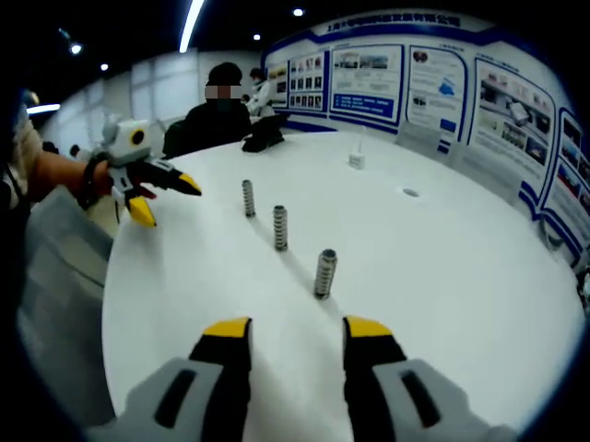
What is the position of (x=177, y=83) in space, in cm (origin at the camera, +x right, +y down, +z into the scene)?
(-260.7, -312.4, 266.9)

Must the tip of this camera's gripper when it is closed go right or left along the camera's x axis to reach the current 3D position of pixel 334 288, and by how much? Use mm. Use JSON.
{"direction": "right", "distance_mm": 33}

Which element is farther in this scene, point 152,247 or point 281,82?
point 281,82

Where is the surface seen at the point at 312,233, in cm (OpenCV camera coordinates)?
(1.9, 0.8, 26.4)

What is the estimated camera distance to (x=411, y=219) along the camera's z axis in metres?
0.300

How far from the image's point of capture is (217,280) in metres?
0.193

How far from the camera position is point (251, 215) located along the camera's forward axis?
29.3 centimetres

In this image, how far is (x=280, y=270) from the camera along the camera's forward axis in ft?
0.688

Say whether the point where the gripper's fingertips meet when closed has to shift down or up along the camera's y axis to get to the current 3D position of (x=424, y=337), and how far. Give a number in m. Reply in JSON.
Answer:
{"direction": "down", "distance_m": 0.045}

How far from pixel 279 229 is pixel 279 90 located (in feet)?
13.749

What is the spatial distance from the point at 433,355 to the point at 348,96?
2.837 m

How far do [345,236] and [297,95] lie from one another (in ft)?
11.861

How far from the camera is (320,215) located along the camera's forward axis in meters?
0.299

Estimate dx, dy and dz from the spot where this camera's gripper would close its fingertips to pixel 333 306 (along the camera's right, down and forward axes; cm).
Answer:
(3.0, 1.4, 4.8)

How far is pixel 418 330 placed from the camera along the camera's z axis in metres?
0.144

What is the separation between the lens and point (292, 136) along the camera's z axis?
2.747ft

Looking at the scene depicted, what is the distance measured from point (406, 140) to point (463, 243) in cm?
180.9

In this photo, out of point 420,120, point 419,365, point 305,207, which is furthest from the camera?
point 420,120

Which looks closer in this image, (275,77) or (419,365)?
(419,365)

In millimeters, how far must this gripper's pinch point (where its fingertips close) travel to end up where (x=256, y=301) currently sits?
68

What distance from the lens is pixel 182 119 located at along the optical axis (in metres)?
3.223

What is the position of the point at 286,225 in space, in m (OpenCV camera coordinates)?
(-0.014, -0.003, 0.217)

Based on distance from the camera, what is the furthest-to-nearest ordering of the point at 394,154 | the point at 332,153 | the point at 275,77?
the point at 275,77 → the point at 394,154 → the point at 332,153

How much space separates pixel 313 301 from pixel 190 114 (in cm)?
120.3

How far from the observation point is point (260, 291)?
0.609ft

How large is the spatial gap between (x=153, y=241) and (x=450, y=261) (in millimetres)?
445

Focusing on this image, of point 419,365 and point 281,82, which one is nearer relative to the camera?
point 419,365
